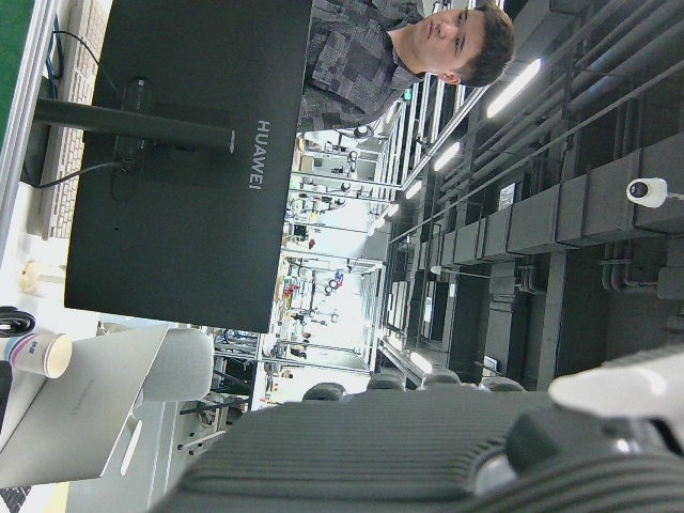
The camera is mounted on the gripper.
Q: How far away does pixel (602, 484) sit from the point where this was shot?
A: 63mm
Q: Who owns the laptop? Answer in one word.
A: Unknown
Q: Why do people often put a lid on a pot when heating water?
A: A lid keeps heat in, so the water boils faster.
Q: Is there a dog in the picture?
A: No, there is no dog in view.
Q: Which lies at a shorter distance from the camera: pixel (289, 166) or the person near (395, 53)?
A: pixel (289, 166)
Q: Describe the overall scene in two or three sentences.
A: The photo, turned on its side, shows a busy indoor workspace with desks, shelving or frames, and bright strip lights under a dark ceiling with exposed pipes. A person in a dark patterned shirt is behind the back of a monitor, with a laptop and a paper cup nearby. A blurry grey ribbed object fills part of the foreground.
